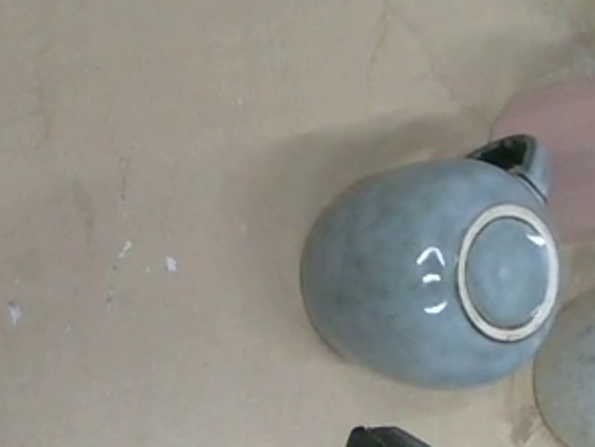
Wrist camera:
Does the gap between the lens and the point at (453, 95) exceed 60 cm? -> No.
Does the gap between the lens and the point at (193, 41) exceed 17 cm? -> Yes.
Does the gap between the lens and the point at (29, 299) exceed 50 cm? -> No.
